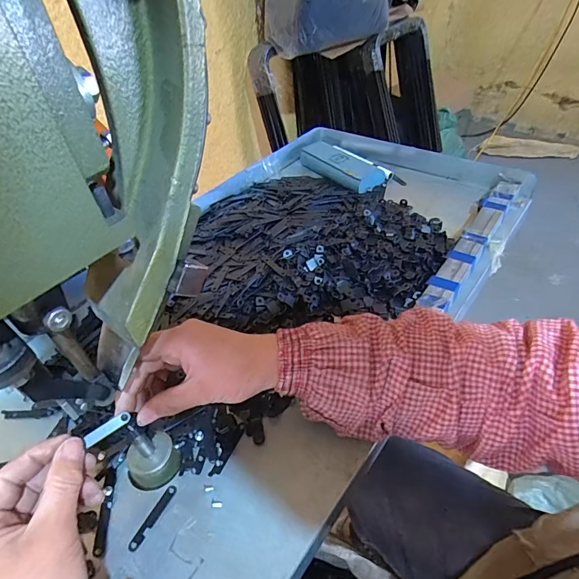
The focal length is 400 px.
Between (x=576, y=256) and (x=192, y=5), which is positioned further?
(x=576, y=256)

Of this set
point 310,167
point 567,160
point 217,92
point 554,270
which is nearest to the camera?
point 310,167

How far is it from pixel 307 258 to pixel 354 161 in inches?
10.29

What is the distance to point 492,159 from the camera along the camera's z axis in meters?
2.24

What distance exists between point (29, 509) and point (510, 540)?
0.47 m

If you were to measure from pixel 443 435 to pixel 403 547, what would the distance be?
0.27m

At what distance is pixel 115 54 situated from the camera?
0.637ft

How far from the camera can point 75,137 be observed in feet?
0.56

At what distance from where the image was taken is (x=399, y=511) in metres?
0.50

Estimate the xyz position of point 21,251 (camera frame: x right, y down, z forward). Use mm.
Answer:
(-114, -16, 169)

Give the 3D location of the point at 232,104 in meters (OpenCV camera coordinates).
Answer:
(-0.210, -0.682, 1.466)

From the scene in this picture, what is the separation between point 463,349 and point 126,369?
0.847 feet

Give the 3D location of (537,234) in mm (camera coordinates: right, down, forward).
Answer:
(1134, -252, 1816)

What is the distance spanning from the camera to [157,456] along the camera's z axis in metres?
0.35

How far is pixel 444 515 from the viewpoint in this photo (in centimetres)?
48.6

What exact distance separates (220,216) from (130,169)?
38.1 centimetres

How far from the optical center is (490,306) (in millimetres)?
1636

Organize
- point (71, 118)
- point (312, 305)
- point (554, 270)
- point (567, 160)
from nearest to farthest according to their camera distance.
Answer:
point (71, 118)
point (312, 305)
point (554, 270)
point (567, 160)

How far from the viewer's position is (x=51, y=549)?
23.4cm

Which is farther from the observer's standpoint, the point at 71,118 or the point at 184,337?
the point at 184,337

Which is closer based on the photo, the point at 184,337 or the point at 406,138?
the point at 184,337

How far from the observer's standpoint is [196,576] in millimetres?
294

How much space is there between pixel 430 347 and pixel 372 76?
4.761ft
